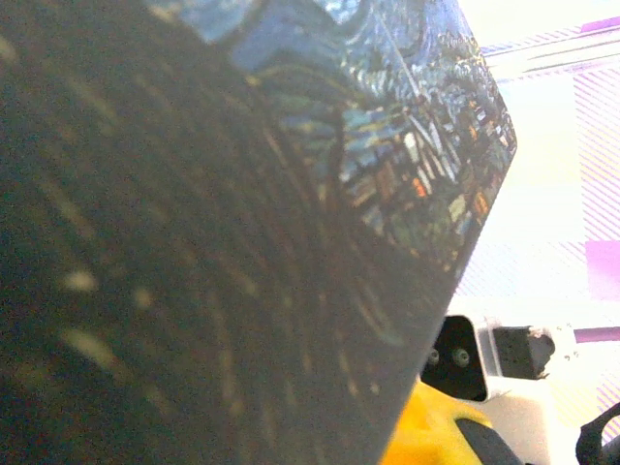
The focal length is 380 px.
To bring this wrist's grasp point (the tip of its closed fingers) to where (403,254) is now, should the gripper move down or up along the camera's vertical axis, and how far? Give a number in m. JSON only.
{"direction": "up", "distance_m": 0.032}

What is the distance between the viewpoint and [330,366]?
5.0cm

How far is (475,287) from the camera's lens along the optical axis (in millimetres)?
605

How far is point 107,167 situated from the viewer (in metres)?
0.040

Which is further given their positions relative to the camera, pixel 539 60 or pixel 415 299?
pixel 539 60

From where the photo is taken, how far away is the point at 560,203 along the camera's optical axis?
57.4cm

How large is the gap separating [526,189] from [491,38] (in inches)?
9.52

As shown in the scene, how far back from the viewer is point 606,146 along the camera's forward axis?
56.0cm

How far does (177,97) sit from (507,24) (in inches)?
26.30

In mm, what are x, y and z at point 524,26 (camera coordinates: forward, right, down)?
(558, 326, -307)

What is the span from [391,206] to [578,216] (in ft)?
2.087

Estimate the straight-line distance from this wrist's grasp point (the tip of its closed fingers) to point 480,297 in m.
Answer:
0.582

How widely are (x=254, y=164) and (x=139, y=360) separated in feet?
0.087

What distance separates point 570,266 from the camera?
0.554 metres

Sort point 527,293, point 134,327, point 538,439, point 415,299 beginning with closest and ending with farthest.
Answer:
1. point 134,327
2. point 415,299
3. point 538,439
4. point 527,293

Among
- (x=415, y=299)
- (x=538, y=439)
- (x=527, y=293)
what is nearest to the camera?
(x=415, y=299)

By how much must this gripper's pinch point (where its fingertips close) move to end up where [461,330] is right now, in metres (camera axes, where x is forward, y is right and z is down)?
(0.090, 0.075, 0.012)

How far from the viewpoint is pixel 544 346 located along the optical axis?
174mm

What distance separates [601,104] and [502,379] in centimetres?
59.8

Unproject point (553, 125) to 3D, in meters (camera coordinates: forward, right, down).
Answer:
(0.596, 0.394, -0.171)

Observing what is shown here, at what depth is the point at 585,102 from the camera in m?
0.581

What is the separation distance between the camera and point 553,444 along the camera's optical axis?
16.9cm

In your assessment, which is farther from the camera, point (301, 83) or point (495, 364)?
point (495, 364)

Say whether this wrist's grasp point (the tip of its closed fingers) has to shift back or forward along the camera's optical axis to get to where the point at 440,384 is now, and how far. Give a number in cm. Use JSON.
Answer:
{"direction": "forward", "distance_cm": 10.4}

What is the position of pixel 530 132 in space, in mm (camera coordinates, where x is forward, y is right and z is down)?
(609, 365, -164)

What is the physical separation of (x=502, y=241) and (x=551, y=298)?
0.352ft
